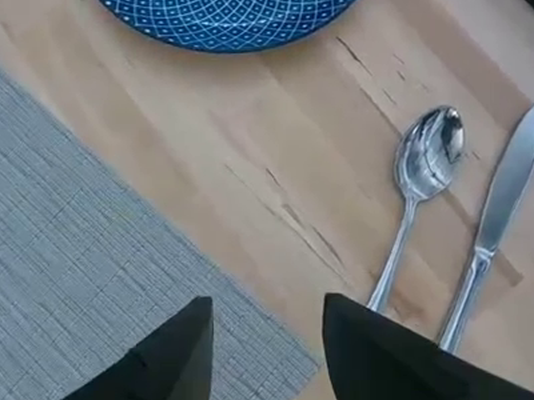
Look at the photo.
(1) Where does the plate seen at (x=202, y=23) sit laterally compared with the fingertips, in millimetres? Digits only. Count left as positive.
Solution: +26
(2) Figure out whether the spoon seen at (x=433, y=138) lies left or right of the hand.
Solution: right
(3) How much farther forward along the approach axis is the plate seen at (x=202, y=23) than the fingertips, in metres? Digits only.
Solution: 0.225
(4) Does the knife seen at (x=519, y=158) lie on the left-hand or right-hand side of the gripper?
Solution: right
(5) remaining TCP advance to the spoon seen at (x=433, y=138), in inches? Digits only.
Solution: 6.9
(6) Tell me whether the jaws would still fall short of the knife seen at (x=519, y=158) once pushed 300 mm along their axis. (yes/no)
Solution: no
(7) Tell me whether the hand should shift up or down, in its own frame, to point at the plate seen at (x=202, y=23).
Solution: up
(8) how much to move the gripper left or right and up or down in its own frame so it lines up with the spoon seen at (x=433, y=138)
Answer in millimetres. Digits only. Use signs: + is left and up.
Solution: (-118, +20)
